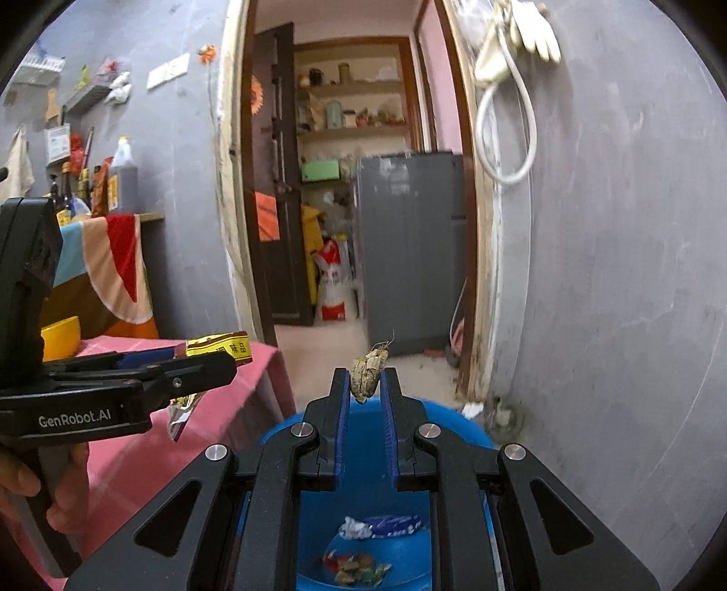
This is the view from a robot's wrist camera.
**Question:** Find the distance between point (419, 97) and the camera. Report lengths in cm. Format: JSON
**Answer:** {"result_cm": 150.8}

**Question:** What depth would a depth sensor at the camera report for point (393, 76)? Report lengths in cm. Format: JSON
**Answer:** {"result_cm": 153.2}

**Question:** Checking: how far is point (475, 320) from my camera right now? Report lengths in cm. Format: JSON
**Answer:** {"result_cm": 80.5}

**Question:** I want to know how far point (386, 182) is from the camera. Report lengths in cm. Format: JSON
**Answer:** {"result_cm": 98.1}

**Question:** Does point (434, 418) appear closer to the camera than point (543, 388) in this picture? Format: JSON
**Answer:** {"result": true}

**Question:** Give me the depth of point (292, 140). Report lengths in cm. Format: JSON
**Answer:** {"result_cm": 132.9}

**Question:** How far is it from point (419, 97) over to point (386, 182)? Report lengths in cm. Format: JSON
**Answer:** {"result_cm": 113.7}

